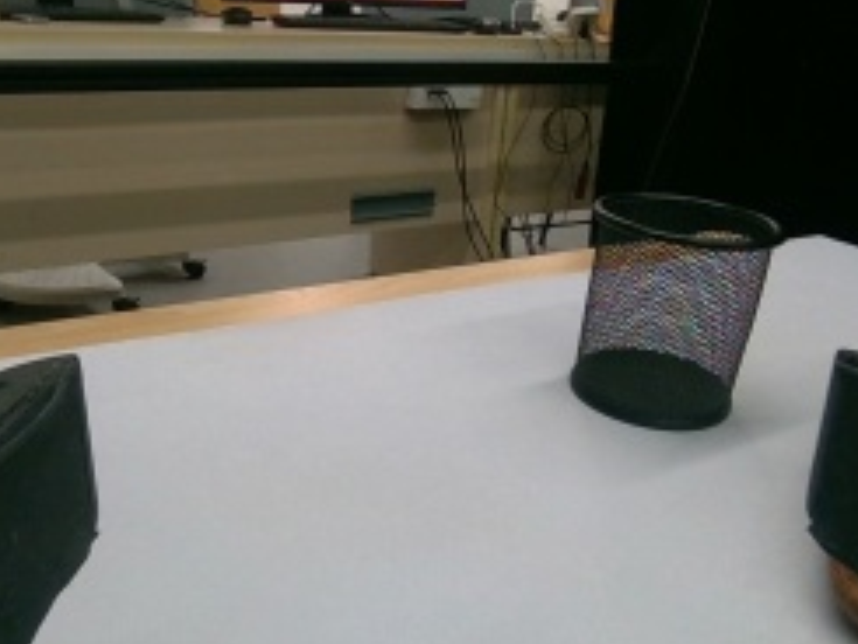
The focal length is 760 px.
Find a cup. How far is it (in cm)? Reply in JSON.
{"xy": [684, 246], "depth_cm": 33.7}
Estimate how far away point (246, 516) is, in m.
0.299
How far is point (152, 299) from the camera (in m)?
2.041
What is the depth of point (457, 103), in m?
1.631
